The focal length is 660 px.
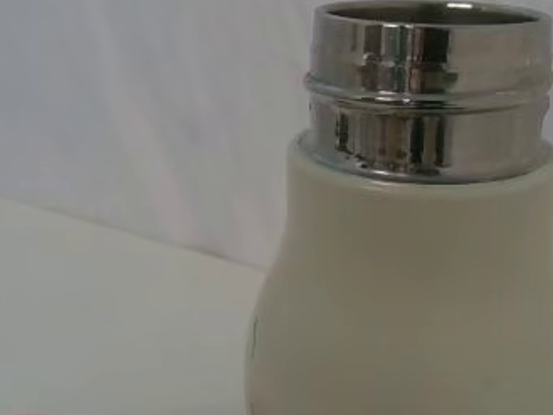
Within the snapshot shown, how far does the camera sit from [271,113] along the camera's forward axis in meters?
0.462

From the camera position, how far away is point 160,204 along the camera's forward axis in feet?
1.840

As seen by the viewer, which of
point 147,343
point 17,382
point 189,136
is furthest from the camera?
point 189,136

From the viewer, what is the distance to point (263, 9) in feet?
1.436

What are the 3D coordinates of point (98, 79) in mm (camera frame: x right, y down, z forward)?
(-134, -96, 546)

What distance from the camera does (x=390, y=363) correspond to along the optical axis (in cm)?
10.6

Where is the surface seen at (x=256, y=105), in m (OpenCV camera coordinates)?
(-0.012, -0.068, 0.467)

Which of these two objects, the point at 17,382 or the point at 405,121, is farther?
the point at 17,382

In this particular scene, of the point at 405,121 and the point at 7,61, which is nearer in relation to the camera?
the point at 405,121

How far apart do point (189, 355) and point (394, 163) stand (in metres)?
0.344

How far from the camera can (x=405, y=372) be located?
0.346ft

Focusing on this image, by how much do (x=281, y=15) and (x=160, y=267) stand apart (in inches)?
8.61

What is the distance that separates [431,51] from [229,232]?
43.6 cm

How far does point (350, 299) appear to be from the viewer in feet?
0.352

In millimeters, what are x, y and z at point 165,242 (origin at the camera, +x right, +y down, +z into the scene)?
(-92, 31, 577)

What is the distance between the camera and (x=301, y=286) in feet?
0.374

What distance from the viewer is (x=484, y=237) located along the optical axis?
10.2cm

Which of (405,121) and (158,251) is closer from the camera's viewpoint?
(405,121)

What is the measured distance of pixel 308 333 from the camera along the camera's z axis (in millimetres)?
113

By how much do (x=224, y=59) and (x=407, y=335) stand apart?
1.269ft

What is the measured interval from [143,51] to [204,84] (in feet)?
0.180

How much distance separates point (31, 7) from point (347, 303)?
51.8 centimetres

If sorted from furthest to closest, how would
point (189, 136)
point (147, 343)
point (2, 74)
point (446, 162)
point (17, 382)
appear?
point (2, 74), point (189, 136), point (147, 343), point (17, 382), point (446, 162)
